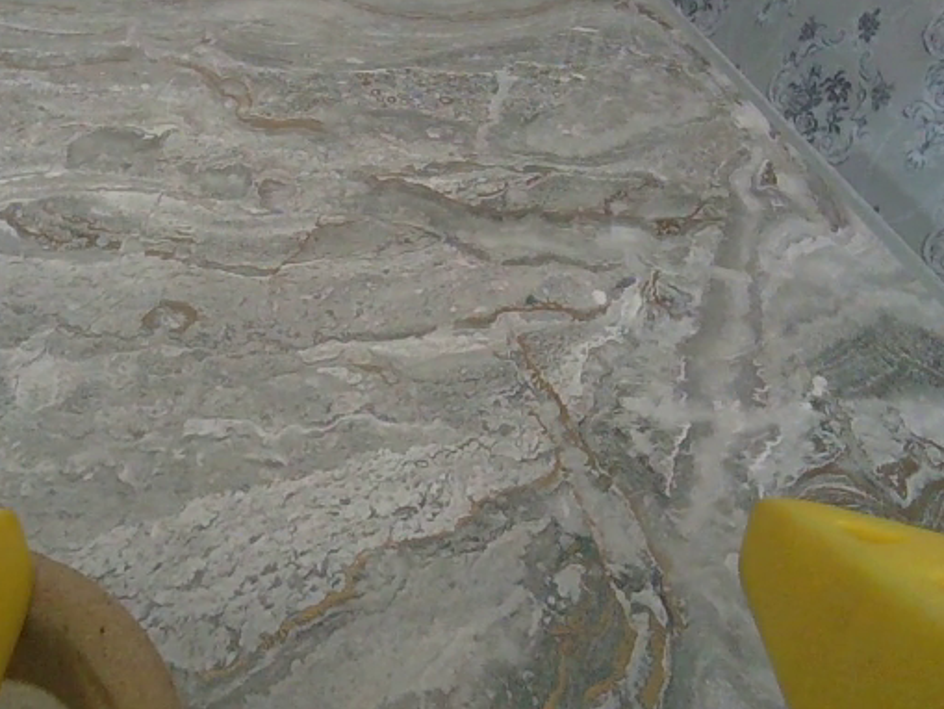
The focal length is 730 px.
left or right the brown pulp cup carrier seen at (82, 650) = left
